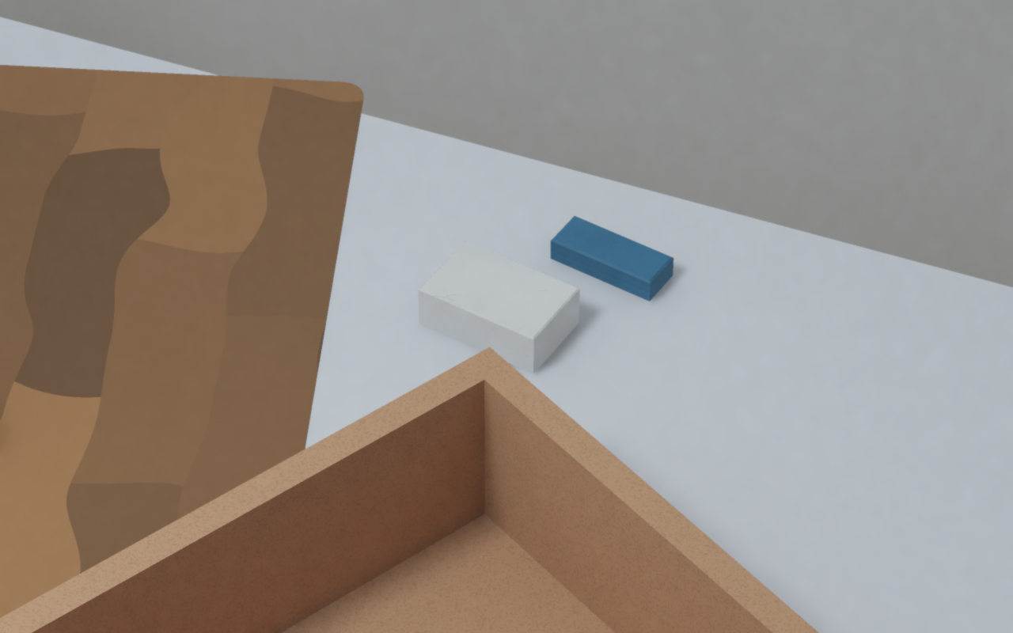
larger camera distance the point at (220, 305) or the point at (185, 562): point at (220, 305)
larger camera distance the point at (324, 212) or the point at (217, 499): point at (324, 212)
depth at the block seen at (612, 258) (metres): 1.39
